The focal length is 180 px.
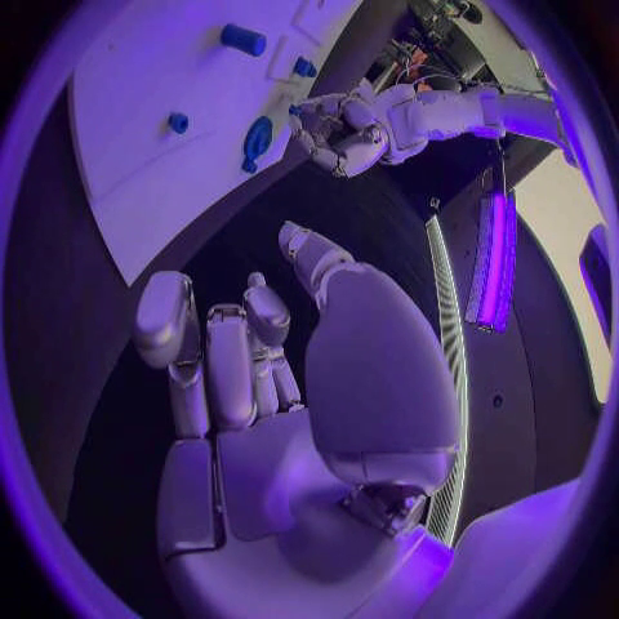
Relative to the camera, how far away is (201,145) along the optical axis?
0.473 ft

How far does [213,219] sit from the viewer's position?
0.294m

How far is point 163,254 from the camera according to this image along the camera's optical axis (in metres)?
0.196

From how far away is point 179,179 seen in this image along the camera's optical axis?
0.148m

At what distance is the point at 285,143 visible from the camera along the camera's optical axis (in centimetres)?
34.9

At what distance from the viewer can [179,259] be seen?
25.1 cm

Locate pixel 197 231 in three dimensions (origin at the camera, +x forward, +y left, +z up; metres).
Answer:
(0.261, 0.189, 0.108)

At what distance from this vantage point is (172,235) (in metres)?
0.193

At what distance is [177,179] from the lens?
0.143 m

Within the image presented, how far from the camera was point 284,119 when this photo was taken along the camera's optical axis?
25.9 centimetres

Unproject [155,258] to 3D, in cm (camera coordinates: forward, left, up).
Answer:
(18.3, 20.6, 5.4)
